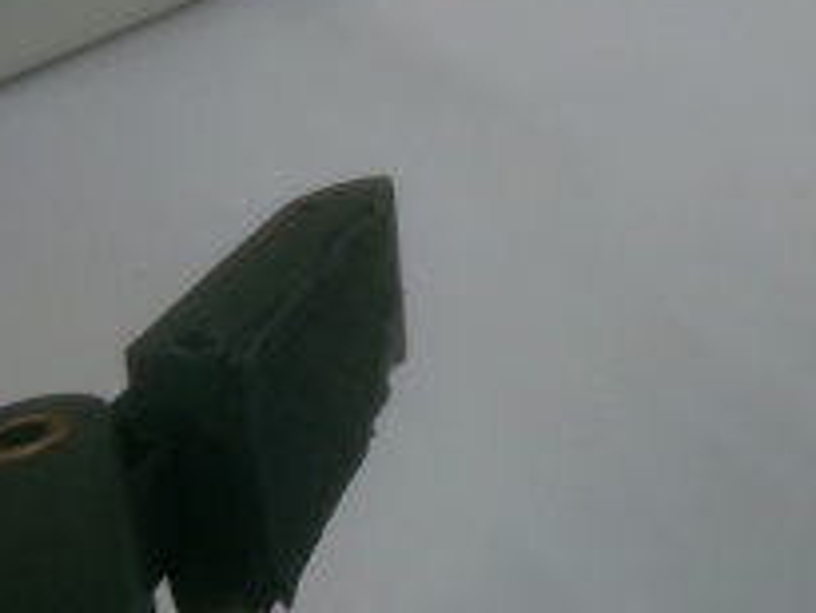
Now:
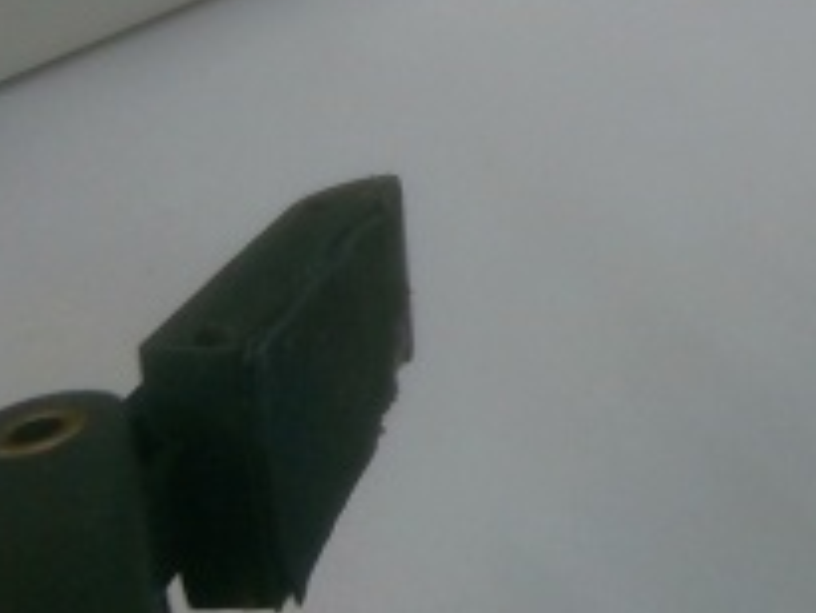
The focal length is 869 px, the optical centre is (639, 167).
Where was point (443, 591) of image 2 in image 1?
[439, 589]
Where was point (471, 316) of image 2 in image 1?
[464, 316]
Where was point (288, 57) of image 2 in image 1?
[277, 60]
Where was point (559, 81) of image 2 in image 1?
[549, 81]
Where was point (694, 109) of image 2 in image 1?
[684, 108]
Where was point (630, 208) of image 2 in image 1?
[621, 207]
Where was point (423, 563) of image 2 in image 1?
[419, 562]
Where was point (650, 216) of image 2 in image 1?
[641, 215]
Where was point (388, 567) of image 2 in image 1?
[383, 566]
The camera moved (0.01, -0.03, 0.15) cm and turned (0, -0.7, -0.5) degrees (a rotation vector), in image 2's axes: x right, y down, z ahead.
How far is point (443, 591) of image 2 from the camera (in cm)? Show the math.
In image 1: (439, 589)
Lens distortion: small
With the camera's turn undone = (439, 589) rotated by (0, 0.7, 0.5) degrees = (446, 586)
Shift in y = 586 − 591 = -5 px, too small to triangulate
Depth by eye ≈ 19.8 cm
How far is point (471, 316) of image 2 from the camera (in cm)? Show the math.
In image 1: (464, 316)
Lens distortion: small
With the camera's turn undone = (464, 316) rotated by (0, 0.7, 0.5) degrees = (474, 314)
Shift in x = 474 − 471 = 3 px, too small to triangulate
Depth by eye ≈ 25.4 cm
